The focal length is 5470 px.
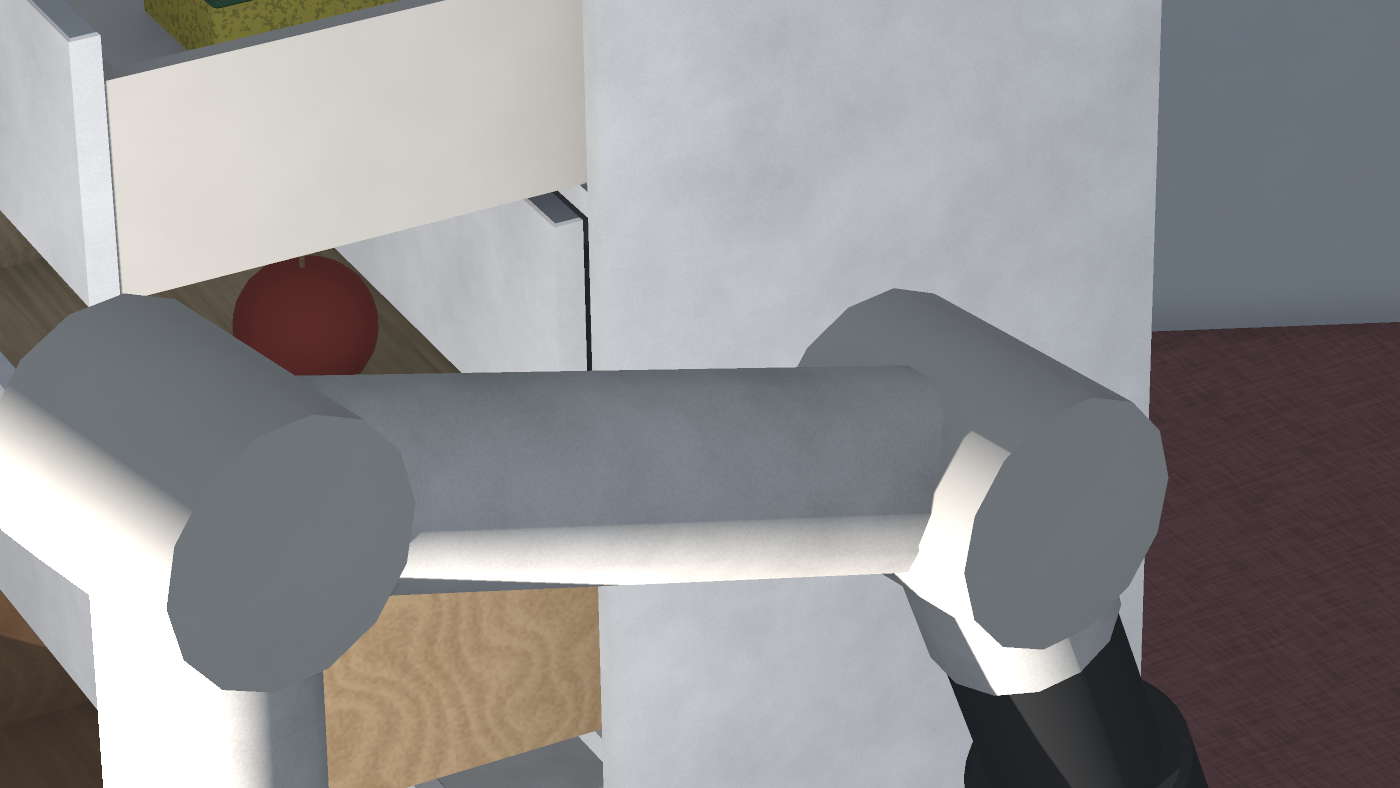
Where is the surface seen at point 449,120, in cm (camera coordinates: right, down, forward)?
(-9.2, -10.0, 199.9)

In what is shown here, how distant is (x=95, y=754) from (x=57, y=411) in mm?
1216

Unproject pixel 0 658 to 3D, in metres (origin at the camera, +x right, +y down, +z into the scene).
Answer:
(-0.331, 0.125, 2.590)

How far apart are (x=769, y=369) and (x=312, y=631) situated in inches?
6.86

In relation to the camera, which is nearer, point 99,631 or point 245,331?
point 99,631

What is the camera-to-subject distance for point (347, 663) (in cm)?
208.6

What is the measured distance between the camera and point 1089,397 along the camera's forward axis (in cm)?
150.5

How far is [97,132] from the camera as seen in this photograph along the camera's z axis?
192.7 centimetres

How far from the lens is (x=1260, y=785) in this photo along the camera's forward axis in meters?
3.775

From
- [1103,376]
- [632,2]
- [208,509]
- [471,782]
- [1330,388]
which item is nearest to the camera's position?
[208,509]

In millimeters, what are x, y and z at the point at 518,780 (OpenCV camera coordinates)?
(-78, 166, 2343)

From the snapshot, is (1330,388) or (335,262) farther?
(1330,388)

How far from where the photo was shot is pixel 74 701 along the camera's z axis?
2.622m

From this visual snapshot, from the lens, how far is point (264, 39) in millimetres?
1949

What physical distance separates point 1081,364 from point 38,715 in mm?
665

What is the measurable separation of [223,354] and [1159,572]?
2.675 m

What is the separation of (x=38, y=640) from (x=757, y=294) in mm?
636

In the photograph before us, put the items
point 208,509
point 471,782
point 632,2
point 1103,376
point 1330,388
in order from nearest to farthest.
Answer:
point 208,509 < point 632,2 < point 1103,376 < point 471,782 < point 1330,388

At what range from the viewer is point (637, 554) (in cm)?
145.5

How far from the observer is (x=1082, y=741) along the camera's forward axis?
1605mm

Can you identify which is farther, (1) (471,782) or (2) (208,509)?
(1) (471,782)

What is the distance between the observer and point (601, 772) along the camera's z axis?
2.348 m

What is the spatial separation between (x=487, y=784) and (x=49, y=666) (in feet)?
1.135
